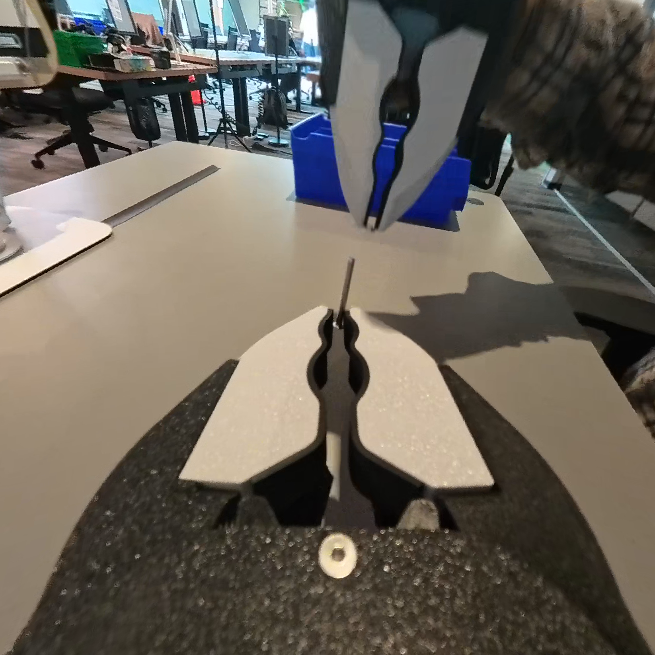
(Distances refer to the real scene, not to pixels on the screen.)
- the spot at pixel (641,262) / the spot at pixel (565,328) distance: 2888 mm
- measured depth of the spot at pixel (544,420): 244 mm
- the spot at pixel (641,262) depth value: 2283 mm
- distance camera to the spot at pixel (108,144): 2828 mm
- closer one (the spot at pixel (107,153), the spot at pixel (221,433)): the spot at pixel (221,433)
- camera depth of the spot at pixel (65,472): 192 mm
